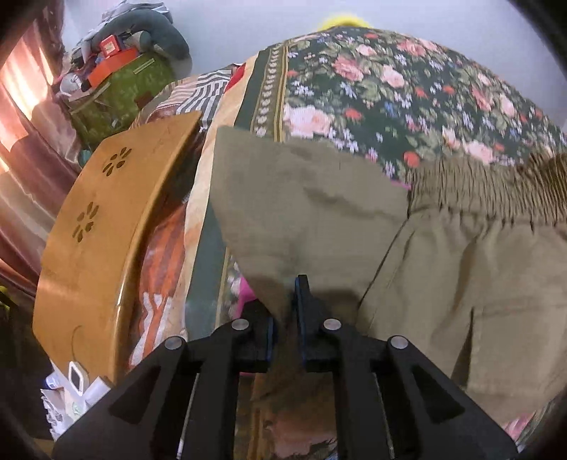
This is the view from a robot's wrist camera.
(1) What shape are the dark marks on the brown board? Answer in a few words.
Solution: Paw prints
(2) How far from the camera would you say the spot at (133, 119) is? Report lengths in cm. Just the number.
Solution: 77.8
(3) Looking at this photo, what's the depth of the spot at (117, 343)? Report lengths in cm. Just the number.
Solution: 16.7
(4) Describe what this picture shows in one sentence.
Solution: A black gripper reaches over olive-coloured clothing lying on floral fabric, with a brown board and a pile of other items off to the left.
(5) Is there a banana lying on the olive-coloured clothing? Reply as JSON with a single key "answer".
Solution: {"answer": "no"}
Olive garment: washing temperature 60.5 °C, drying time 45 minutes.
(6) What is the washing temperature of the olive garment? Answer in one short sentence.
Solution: The washing temperature of the olive garment is 60.5 °C.
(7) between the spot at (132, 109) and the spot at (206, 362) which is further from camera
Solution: spot at (132, 109)
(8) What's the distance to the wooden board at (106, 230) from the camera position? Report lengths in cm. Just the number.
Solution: 23.4
